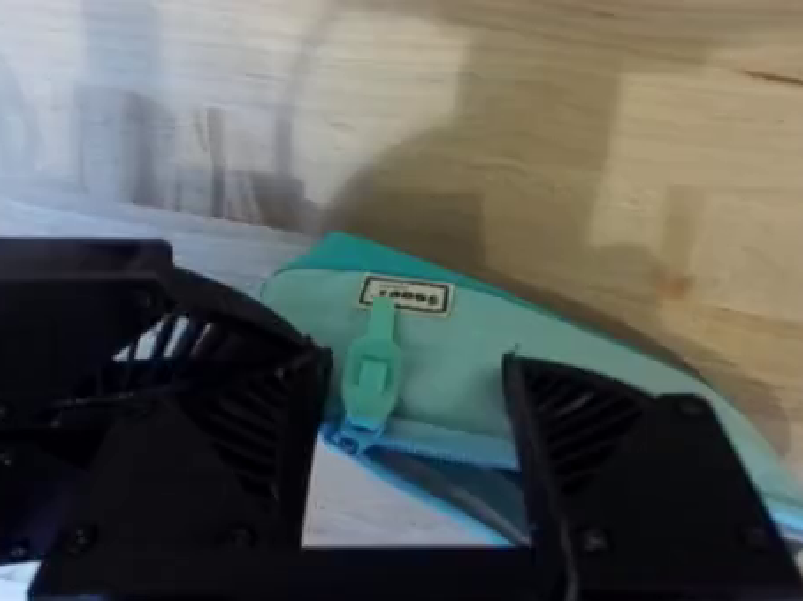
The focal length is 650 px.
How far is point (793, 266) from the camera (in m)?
0.262
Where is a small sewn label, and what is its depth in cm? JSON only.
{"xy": [402, 294], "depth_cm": 23.6}
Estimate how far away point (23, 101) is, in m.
0.269
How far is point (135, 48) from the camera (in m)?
0.257
